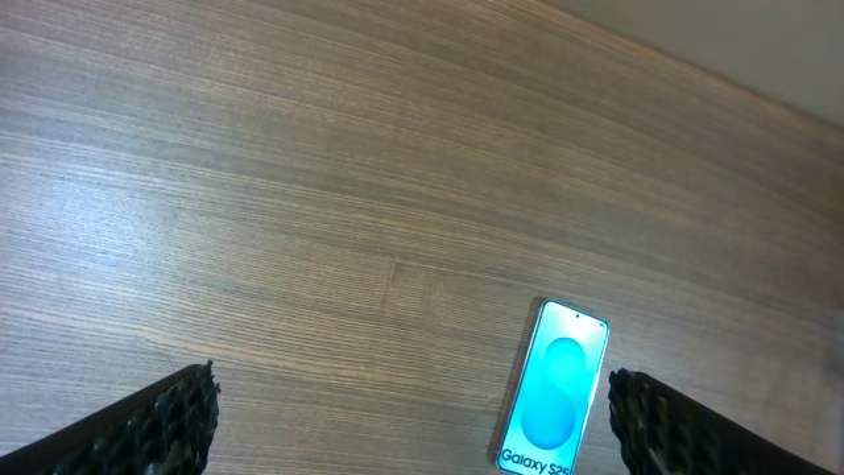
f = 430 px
(1) side-to-side offset of the phone at <561, 368> from fingertips
Give it in metres.
Solution: Right: 0.119 m
(2) Say the depth of the phone at <561, 368>. Give it in metres.
Solution: ~0.367 m
